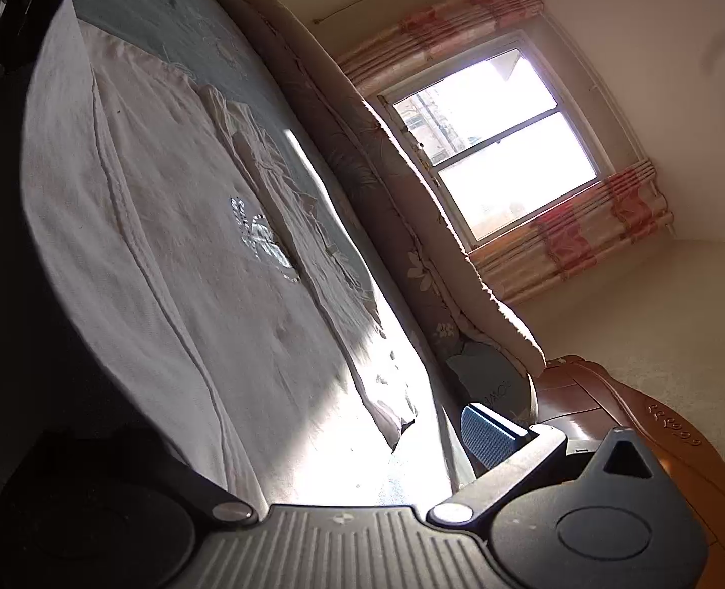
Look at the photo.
**Question:** How far would I have to move to get from the wooden headboard at pixel (633, 414) to the point at (514, 354) in a straight line?
**Answer:** 0.52 meters

**Question:** Find the distance between the wooden headboard at pixel (633, 414) and the camera.
**Answer:** 1.00 meters

**Question:** Taking 2 meters as the threshold, is the point at (514, 354) beyond it from the camera?
**Answer:** no

**Question:** Is the point at (491, 326) more distant from the camera than 3 meters?
**Answer:** no

**Question:** Check whether the distance from the camera to the point at (228, 138) exceeds 0.3 meters.
**Answer:** yes

